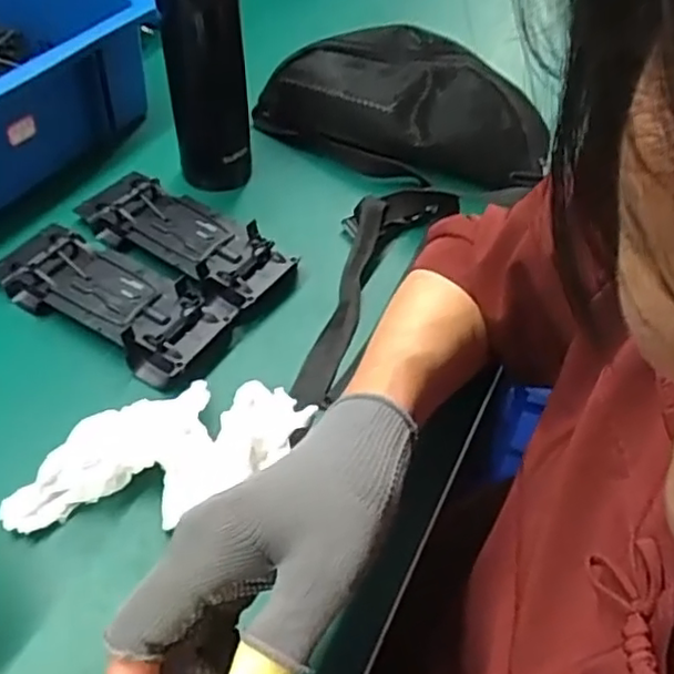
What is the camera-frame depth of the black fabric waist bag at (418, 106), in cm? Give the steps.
Edge pixels: (278, 65), (547, 155)
Physical size across the view ~ 26.6 cm
Size in the image = sqrt((547 - 278)**2 + (155 - 65)**2) = 284 px
Focal length ~ 710 px
Depth = focal length * physical size / size in the image = 710 * 26.6 / 284 = 66.5 cm
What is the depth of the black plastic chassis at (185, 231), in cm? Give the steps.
Edge pixels: (95, 194), (279, 280)
Physical size across the view ~ 16.7 cm
Size in the image = sqrt((279 - 95)**2 + (280 - 194)**2) = 203 px
Depth = focal length * physical size / size in the image = 710 * 16.7 / 203 = 58.4 cm
